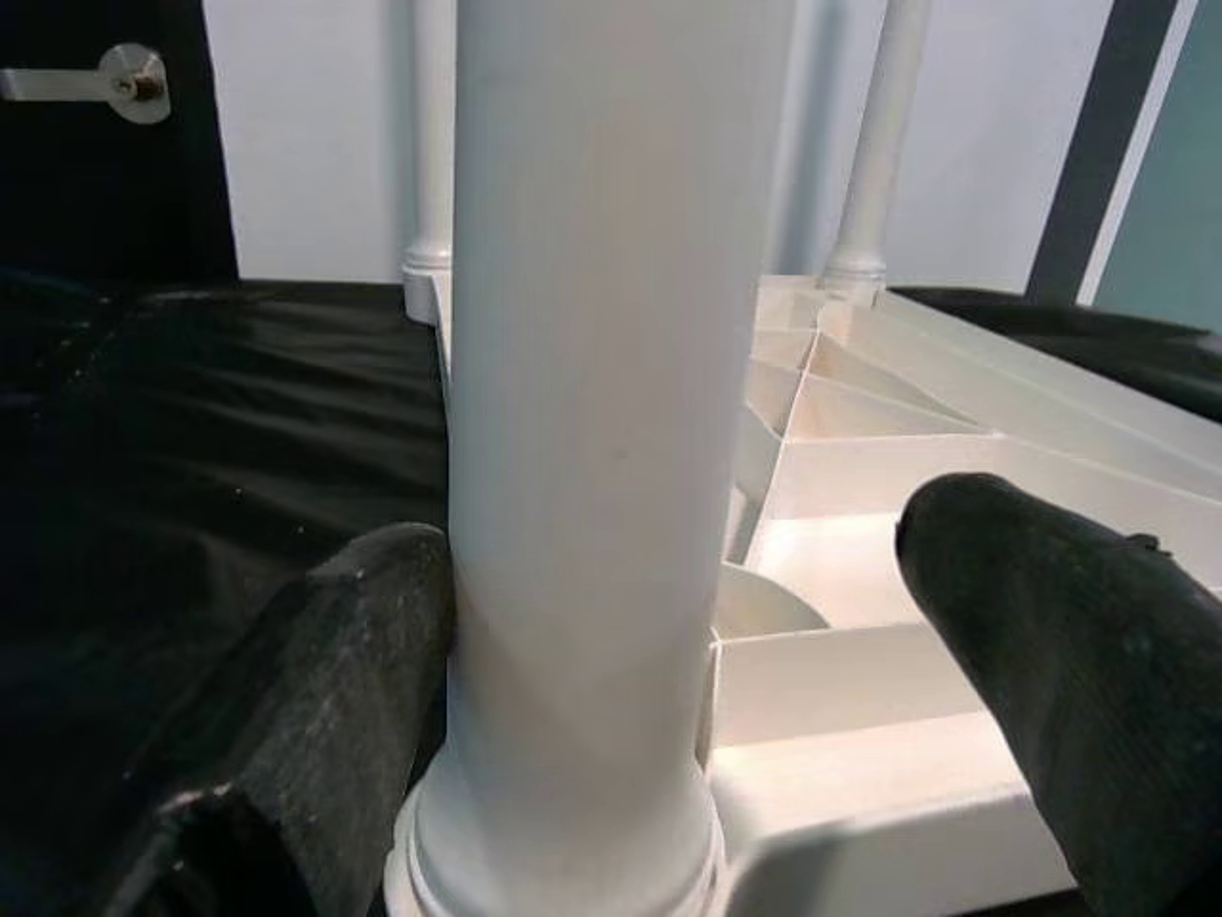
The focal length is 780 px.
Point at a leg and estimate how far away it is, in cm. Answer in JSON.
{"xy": [611, 383], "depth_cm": 8.1}
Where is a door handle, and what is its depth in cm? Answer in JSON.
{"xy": [96, 81], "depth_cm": 60.6}
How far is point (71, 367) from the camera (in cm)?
44.9
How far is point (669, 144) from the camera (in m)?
0.075
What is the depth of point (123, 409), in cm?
39.9
